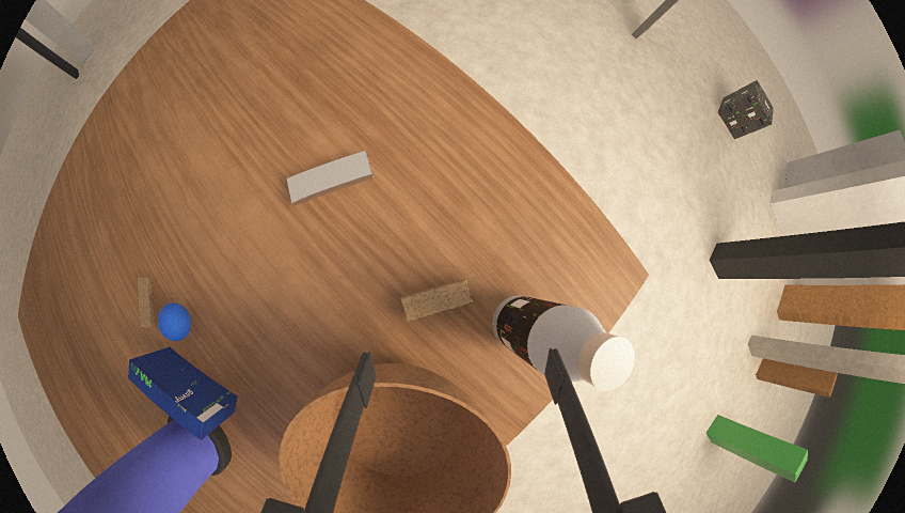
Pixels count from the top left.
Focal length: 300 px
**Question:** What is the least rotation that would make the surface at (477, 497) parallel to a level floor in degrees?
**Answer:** 84

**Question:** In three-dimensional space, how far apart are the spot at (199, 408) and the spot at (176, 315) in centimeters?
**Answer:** 9.3

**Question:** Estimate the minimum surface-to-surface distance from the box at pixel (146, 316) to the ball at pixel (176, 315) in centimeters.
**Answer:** 3.9

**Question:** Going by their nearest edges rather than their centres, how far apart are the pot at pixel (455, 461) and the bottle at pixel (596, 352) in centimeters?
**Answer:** 4.6

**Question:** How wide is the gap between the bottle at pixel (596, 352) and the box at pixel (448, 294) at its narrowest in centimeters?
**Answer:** 2.8

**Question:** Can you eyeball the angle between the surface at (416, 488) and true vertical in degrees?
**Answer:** 17

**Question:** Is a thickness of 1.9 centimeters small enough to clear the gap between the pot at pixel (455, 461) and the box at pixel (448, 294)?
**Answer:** Yes.

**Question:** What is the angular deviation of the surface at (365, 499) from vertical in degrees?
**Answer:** 13

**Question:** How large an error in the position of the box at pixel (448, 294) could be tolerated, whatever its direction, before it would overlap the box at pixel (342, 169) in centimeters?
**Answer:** 11.2

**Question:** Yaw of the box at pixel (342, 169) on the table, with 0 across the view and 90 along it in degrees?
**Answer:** 18

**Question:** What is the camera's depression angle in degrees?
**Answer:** 82

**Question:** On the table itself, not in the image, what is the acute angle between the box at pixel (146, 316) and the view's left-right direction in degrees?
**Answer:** 88

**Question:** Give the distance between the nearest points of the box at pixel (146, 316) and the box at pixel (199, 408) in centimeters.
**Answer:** 3.2

